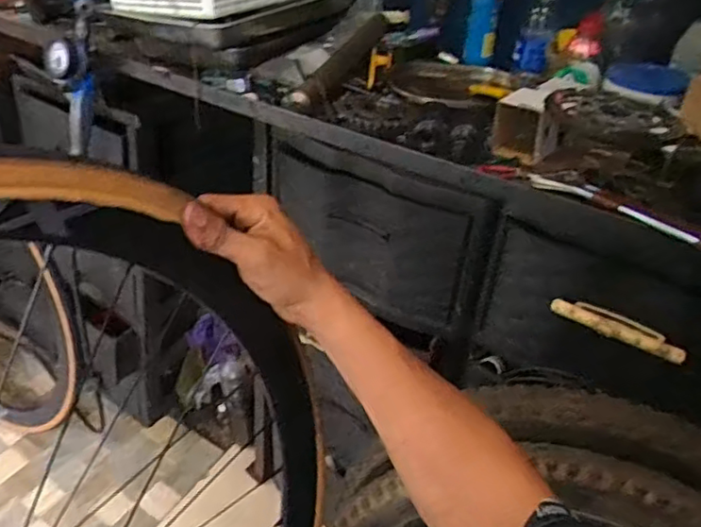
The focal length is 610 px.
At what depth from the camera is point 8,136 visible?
46.89 inches

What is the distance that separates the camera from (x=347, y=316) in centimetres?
46.7

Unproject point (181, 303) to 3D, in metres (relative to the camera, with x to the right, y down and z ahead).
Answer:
(-0.383, 0.089, 1.382)

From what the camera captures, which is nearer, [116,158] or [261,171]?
[261,171]

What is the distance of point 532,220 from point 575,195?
0.058 metres

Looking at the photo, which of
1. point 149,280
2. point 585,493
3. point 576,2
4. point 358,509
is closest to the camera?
point 585,493

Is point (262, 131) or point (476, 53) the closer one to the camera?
point (262, 131)

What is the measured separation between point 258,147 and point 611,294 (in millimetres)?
518

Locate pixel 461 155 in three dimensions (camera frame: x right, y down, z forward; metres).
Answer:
(0.137, -0.134, 0.755)

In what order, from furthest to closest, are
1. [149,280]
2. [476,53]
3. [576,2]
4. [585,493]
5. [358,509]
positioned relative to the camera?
[149,280]
[476,53]
[576,2]
[358,509]
[585,493]

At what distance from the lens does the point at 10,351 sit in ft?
4.638

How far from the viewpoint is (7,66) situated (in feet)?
3.809

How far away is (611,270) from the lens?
72.4 centimetres

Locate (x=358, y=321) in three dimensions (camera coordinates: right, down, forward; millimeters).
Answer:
(5, 43, 469)

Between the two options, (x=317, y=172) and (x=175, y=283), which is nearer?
(x=317, y=172)

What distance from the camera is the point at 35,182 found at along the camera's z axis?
32.8cm

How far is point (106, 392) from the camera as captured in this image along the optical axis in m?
1.366

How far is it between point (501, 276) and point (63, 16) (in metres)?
0.912

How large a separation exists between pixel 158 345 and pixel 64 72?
69.2cm

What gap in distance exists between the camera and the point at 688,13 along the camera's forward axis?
2.576ft

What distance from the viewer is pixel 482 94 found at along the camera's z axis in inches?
34.92

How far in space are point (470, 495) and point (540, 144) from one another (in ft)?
1.519

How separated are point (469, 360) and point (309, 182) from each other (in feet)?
1.083
